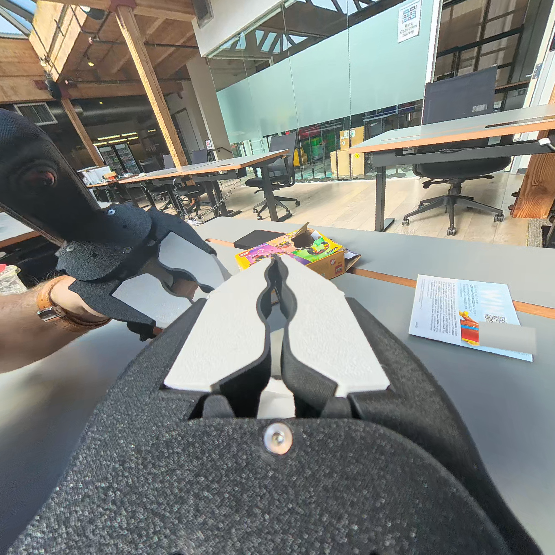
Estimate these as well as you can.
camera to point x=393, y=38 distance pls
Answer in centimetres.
272.9 centimetres.
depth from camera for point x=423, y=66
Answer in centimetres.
269.1 centimetres.
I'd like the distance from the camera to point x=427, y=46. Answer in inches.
102.3 inches.
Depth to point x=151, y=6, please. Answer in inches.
139.0 inches.
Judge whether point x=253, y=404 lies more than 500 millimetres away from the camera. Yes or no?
No.
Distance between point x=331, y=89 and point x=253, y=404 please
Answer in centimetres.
435.9 centimetres.
